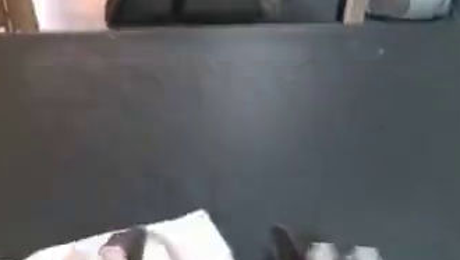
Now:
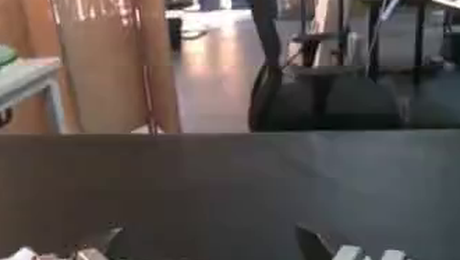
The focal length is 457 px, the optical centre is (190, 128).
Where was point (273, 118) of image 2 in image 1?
[131, 14]
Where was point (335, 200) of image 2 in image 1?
[109, 113]
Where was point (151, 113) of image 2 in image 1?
[7, 14]
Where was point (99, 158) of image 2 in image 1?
out of view
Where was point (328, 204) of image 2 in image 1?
[97, 119]
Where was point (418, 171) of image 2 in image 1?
[223, 71]
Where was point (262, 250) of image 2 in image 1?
out of view
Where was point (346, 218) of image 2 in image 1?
[114, 138]
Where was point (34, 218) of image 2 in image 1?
out of view
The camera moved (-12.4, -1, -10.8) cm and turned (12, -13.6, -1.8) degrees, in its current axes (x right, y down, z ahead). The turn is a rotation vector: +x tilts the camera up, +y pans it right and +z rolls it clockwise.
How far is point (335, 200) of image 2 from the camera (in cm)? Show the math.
Match in image 1: (109, 113)
Lens distortion: small
With the camera's turn undone = (109, 113) rotated by (-12, 13.6, 1.8) degrees = (217, 209)
Shift in x = 217 − 335 = -118 px
Pixels from centre = 217 − 190 = 27 px
Depth = (focal length × move right − pixels from centre × move ahead) / shift = (457 × (-12.4) − 27 × (-10.8)) / (-118) = (-5666.8 − (-291.6)) / (-118) = -5375.2 / (-118) = 45.6 cm
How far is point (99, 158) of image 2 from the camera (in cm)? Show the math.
Match in image 1: out of view, so can't triangulate
Estimated depth ≈ 61.2 cm
